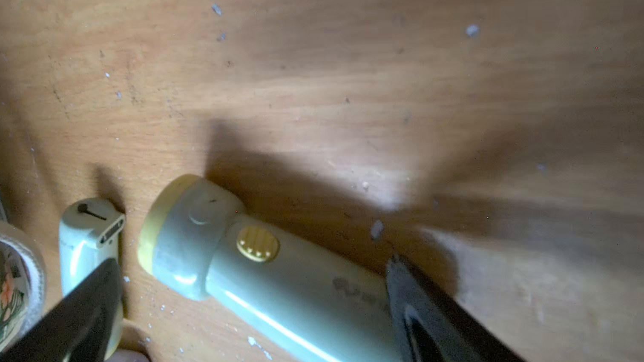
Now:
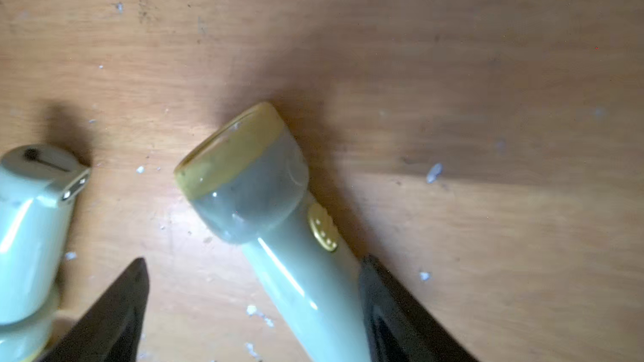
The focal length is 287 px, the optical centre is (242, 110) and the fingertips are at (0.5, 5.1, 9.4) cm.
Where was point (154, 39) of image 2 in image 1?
[143, 116]
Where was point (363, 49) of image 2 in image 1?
[287, 113]
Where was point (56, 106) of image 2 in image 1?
[98, 168]
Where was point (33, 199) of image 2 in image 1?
[82, 243]
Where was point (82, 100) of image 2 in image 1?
[111, 163]
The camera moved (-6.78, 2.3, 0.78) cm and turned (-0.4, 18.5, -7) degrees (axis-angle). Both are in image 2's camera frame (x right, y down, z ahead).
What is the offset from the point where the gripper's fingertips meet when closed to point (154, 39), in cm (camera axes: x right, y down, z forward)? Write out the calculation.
Match in image 1: (143, 116)
Lens distortion: small
With the camera's turn undone = (143, 116) rotated by (0.4, -18.5, 7) degrees = (22, 94)
Disparity in x = 22 - 154 = -132 px
Pixels from centre = 22 - 242 = -220 px
Depth = (focal length × move right - pixels from centre × move ahead) / disparity = (287 × (-6.78) - (-220) × 0.78) / (-132) = (-1945.86 - (-171.6)) / (-132) = -1774.26 / (-132) = 13.4 cm
Right of the camera ≈ -4.1 cm
Down from the camera ≈ -3.1 cm
Offset = (right, down, depth) - fingertips = (-4.1, -3.1, 13.4) - (0.5, 5.1, 9.4) = (-4.6, -8.2, 4.0) cm
Is that point where the fingertips would close? no
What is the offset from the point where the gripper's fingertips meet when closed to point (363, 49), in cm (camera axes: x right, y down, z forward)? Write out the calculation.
Match in image 1: (287, 113)
Lens distortion: small
With the camera's turn undone = (287, 113) rotated by (0.4, -18.5, 7) degrees = (193, 111)
Disparity in x = 193 - 363 = -170 px
Pixels from centre = 193 - 242 = -49 px
Depth = (focal length × move right - pixels from centre × move ahead) / disparity = (287 × (-6.78) - (-49) × 0.78) / (-170) = (-1945.86 - (-38.22)) / (-170) = -1907.64 / (-170) = 11.2 cm
Right of the camera = (x - centre x) × depth / focal length = (363 - 242) × 11.2 / 287 = 4.7 cm
Down from the camera = (y - centre y) × depth / focal length = (49 - 110) × 11.2 / 287 = -2.4 cm
Offset = (right, down, depth) - fingertips = (4.7, -2.4, 11.2) - (0.5, 5.1, 9.4) = (4.2, -7.5, 1.8) cm
Is that point where the fingertips would close? no
